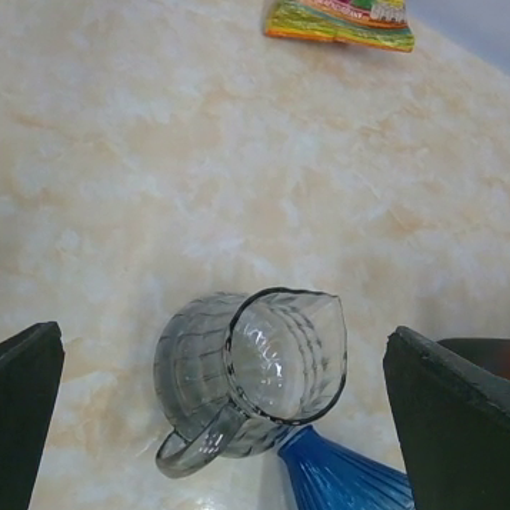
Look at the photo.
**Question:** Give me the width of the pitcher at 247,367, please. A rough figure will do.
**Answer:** Approximately 12 cm

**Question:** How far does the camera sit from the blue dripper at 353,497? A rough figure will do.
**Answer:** Approximately 35 cm

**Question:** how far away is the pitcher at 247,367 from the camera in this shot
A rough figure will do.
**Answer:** Approximately 38 cm

